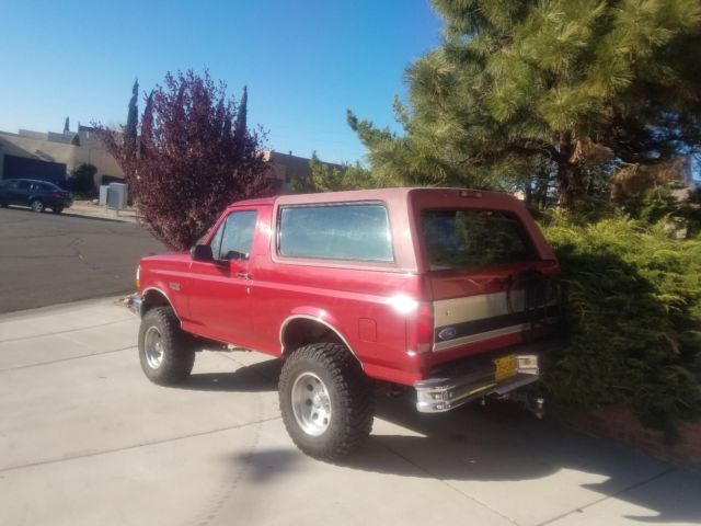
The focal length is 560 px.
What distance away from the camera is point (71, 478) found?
364 cm

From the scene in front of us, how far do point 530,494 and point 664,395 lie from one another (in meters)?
1.19

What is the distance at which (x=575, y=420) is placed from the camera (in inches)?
176

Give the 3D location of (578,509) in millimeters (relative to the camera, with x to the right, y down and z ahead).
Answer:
(1366, 1471, 3332)

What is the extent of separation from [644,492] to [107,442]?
3.74 metres

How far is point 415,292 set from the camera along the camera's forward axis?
3201 millimetres

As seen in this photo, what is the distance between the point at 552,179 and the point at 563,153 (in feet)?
2.03

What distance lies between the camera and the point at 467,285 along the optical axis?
3.43 m

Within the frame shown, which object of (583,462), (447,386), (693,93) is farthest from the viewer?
(693,93)

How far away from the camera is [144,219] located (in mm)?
9211

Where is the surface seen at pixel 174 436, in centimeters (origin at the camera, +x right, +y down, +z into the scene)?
(-136, 134, 430)

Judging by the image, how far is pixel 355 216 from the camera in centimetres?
384

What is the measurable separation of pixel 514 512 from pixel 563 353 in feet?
4.23

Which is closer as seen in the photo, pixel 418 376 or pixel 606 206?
pixel 418 376

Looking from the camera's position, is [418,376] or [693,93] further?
[693,93]

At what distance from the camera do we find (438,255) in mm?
3527

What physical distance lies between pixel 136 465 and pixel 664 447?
12.1ft

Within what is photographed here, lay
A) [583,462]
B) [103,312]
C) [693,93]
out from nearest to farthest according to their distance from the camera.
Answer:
[583,462], [693,93], [103,312]

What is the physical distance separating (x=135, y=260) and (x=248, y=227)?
1125 centimetres

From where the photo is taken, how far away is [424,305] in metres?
3.18

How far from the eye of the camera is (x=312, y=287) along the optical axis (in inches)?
152

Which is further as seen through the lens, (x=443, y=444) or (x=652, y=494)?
(x=443, y=444)

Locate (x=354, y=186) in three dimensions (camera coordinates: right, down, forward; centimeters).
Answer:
(5, -104, 758)
